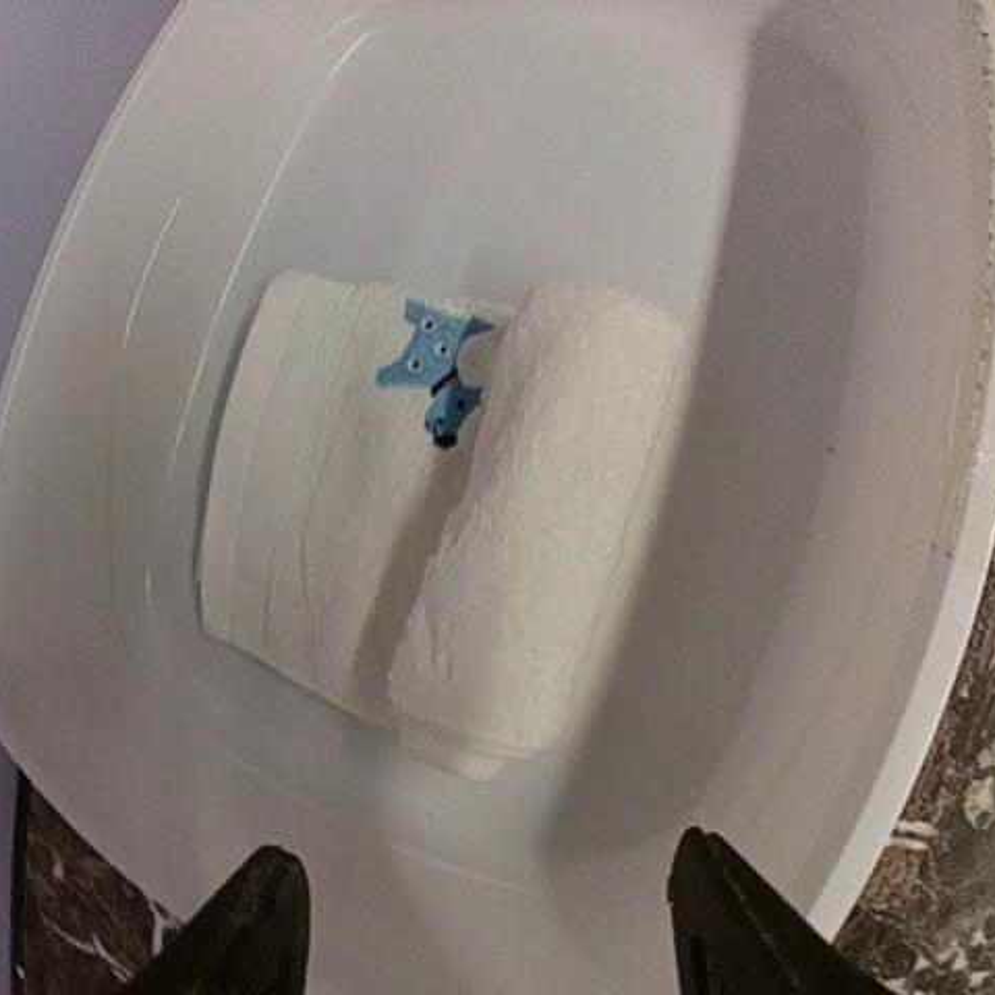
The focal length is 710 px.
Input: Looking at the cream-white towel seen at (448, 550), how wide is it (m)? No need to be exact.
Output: The cream-white towel seen at (448, 550) is approximately 0.04 meters in width.
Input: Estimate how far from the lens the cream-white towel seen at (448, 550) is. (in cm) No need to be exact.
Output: In camera coordinates, the cream-white towel seen at (448, 550) has a depth of 18 centimeters.
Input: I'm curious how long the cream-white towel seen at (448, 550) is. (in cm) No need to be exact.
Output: The actual length of the cream-white towel seen at (448, 550) is close to 13 centimeters.
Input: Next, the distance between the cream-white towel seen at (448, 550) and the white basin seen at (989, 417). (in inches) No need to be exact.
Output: The white basin seen at (989, 417) lies at a distance from the cream-white towel seen at (448, 550) of about 5 inches.
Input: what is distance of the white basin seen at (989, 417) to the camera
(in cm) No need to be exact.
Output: From where the picture was taken, the white basin seen at (989, 417) is about 11 centimeters away.
